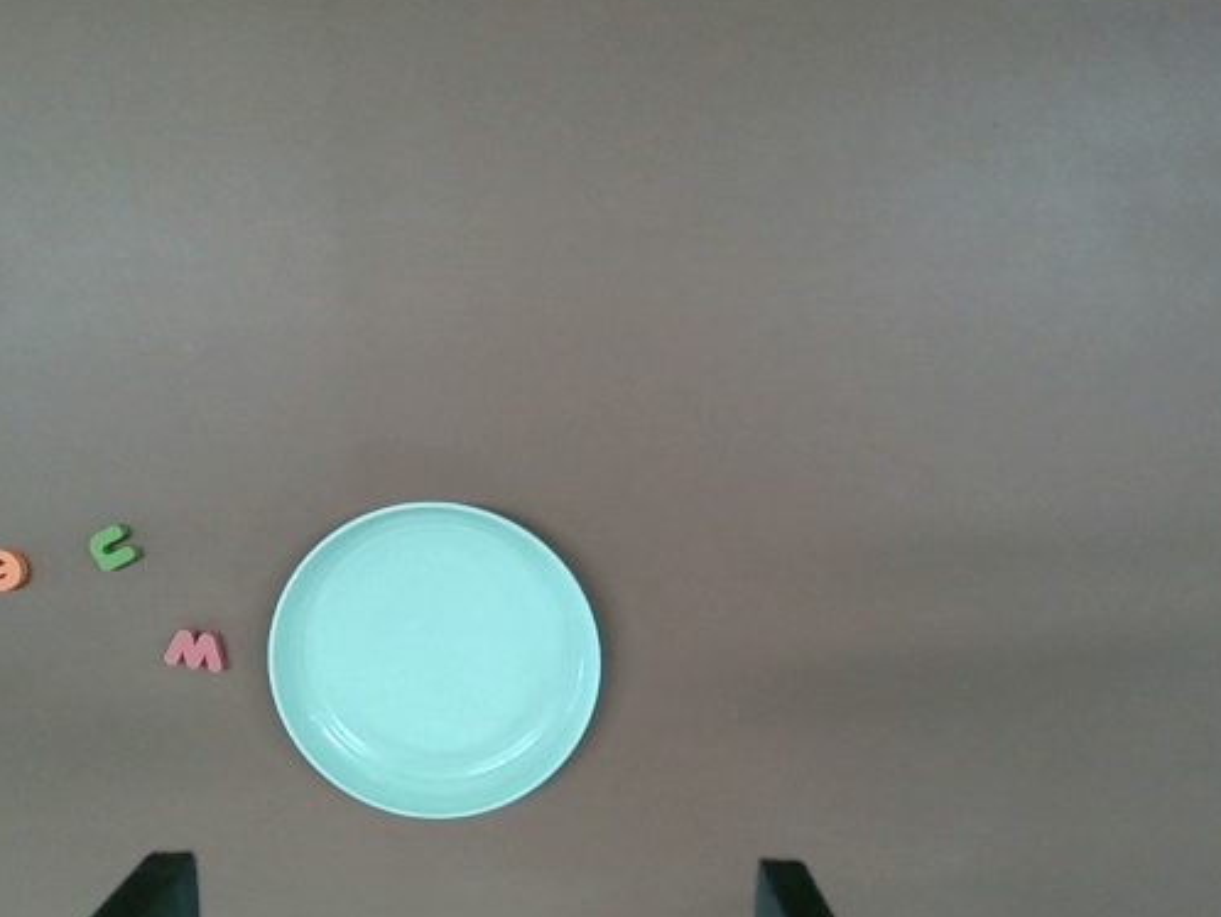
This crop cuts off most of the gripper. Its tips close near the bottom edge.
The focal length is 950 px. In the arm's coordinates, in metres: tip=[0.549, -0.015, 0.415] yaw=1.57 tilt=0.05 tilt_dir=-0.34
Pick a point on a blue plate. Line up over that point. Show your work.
Blue plate: at (435, 643)
Spot straight below the gripper: (534, 528)
Error right in the picture ≈ -0.062 m
Error up in the picture ≈ -0.074 m
Picture right, in the arm's axes = (cos(yaw), sin(yaw)) = (cos(1.57), sin(1.57)) = (0.001, 1.000)
Picture up, in the arm's axes = (-sin(yaw), cos(yaw)) = (-1.000, 0.001)
Move = error right × picture right + error up × picture up = -0.062 × (0.001, 1.000) + (-0.074) × (-1.000, 0.001) = (0.074, -0.062) m
New position = tip + move = (0.549, -0.015) + (0.074, -0.062) = (0.623, -0.077) m
Distance to move = √(0.074² + (-0.062)²) = 0.097 m
Lined up to begin with (within 0.02 m)? 0.097 ≥ 0.02, so no
